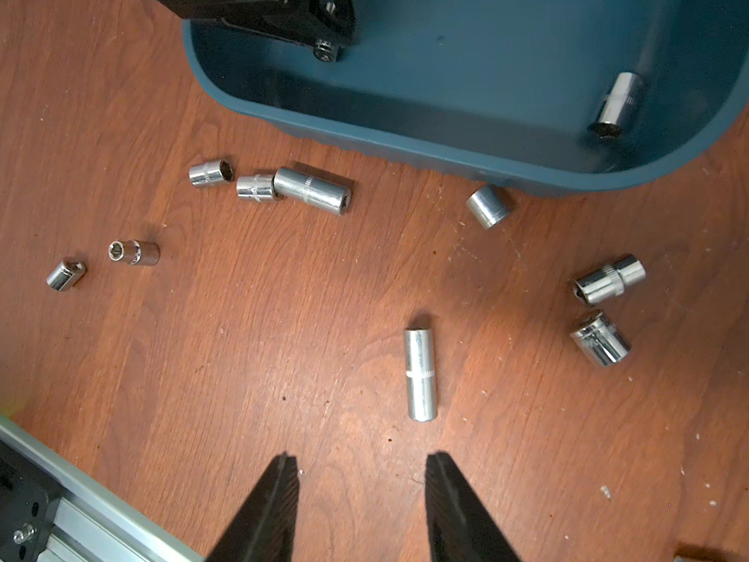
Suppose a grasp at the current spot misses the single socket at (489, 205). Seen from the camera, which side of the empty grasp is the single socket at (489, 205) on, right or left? right
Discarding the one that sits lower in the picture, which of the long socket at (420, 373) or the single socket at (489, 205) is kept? the single socket
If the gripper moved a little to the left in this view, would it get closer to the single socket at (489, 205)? no
